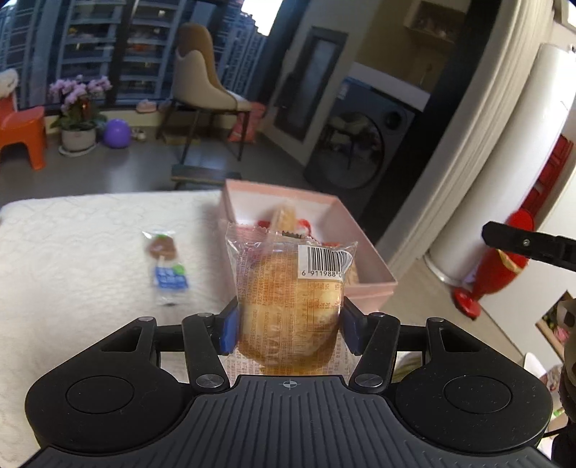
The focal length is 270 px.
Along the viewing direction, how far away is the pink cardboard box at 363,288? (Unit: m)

0.290 meters.

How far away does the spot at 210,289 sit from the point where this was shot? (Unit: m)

0.294 meters.

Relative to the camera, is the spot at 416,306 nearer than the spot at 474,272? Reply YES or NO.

YES.

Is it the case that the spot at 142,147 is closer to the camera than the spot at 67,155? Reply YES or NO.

NO.

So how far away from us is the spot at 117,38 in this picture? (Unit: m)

1.163 meters.

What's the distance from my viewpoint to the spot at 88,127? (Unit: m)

1.184 meters.

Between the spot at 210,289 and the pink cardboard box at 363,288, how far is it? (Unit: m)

0.172 meters.

